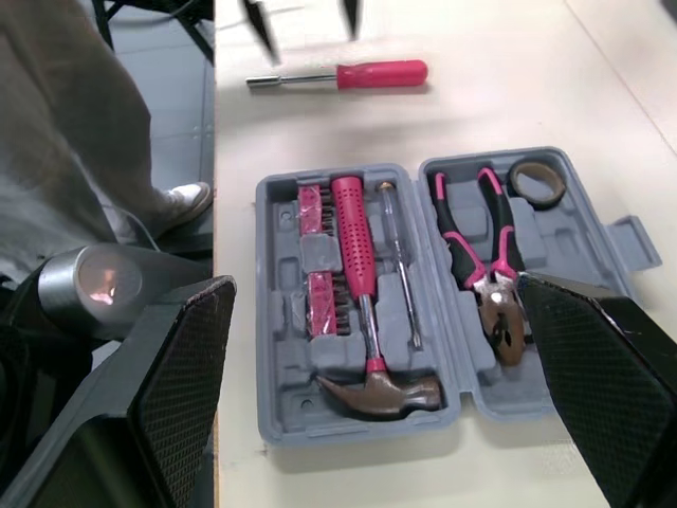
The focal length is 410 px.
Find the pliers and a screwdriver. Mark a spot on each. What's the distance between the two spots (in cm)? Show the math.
Pliers: at (501, 316), depth ≈ 26.8 cm
Screwdriver: at (405, 73), depth ≈ 38.8 cm
Offset in the image plane ≈ 21.7 cm
Depth offset = 38.8 - 26.8 = 12.0 cm
Distance = sqrt(offset in the image plane^2 + depth offset^2) = sqrt(21.7^2 + 12.0^2) = 24.8 cm
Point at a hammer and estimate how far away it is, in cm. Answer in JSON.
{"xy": [388, 399], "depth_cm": 24.6}
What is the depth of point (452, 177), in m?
0.331
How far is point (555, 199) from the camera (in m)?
0.311
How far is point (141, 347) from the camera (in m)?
0.065
